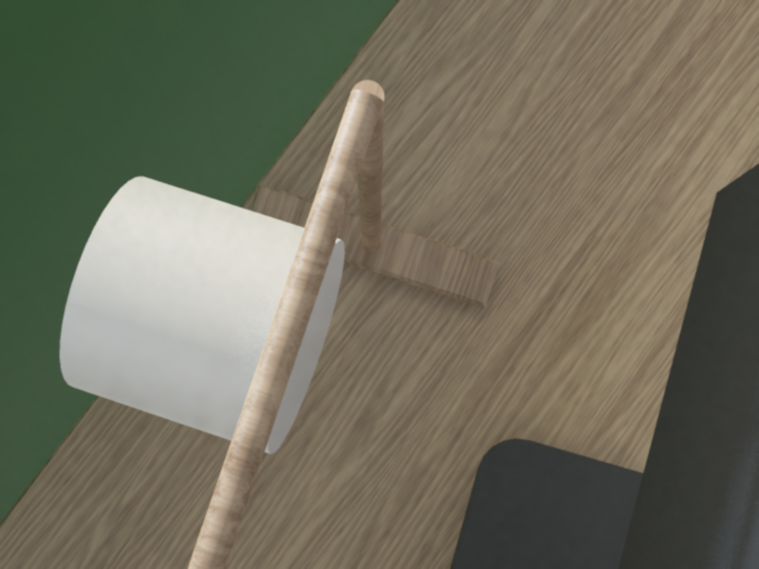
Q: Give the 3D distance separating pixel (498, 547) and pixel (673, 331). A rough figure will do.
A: 176 millimetres
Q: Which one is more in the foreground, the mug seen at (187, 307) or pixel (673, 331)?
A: The mug seen at (187, 307)
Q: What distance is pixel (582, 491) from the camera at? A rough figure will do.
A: 755 millimetres
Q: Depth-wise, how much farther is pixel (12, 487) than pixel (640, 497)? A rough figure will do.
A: 796 millimetres
